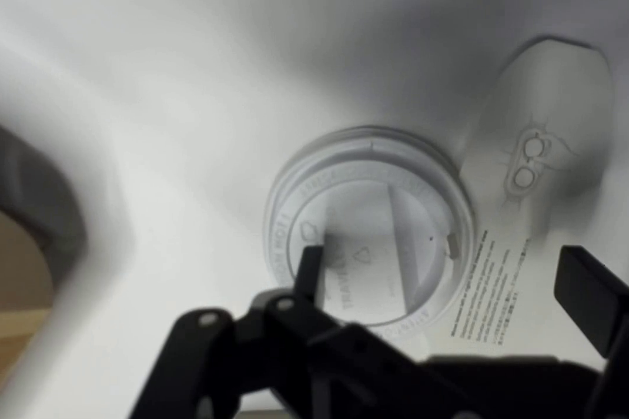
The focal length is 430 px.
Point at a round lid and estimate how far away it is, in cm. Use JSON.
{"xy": [368, 200], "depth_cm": 18.3}
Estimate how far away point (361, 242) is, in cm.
18.9
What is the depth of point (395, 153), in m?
0.178
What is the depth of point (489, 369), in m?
0.093
